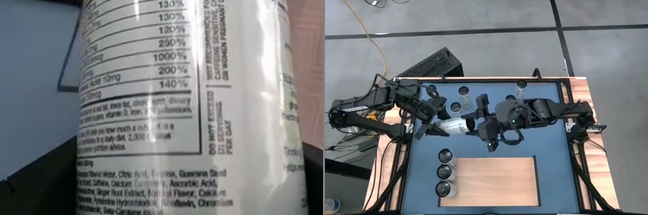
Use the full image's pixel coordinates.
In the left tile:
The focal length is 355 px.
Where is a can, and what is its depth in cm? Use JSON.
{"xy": [188, 87], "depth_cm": 7.1}
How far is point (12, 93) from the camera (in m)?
0.604
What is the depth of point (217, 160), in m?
0.069
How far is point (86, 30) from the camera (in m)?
0.090
